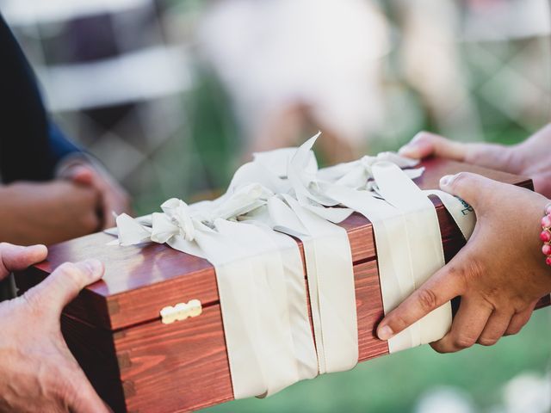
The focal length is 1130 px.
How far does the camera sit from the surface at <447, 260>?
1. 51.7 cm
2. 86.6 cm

2. 86.6 cm

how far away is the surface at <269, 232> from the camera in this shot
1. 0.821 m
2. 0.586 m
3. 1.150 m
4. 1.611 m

1. 0.821 m

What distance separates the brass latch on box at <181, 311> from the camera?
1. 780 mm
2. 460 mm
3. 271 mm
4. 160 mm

1. 780 mm

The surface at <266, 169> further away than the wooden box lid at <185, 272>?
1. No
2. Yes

2. Yes

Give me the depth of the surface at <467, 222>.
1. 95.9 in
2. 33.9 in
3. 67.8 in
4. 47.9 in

2. 33.9 in

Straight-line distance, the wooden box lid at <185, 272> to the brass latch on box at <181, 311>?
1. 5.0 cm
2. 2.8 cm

2. 2.8 cm

